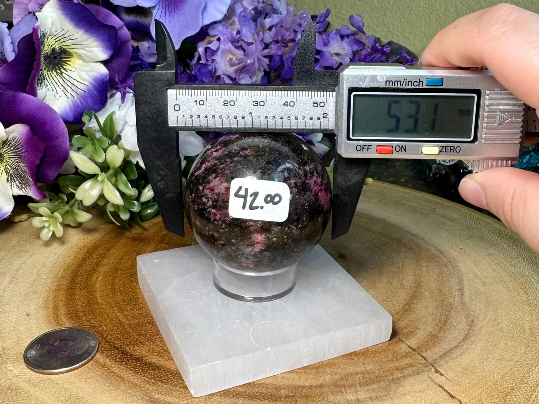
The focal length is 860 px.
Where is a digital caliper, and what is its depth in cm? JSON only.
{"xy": [335, 110], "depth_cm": 28.6}
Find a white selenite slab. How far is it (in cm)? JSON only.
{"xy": [255, 327], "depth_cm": 29.6}
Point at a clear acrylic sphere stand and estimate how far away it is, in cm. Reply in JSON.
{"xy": [252, 281], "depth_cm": 31.1}
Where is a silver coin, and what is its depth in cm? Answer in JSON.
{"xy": [61, 350], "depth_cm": 29.4}
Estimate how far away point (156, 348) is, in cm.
30.0
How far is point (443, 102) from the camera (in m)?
0.28
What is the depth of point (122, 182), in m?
0.36
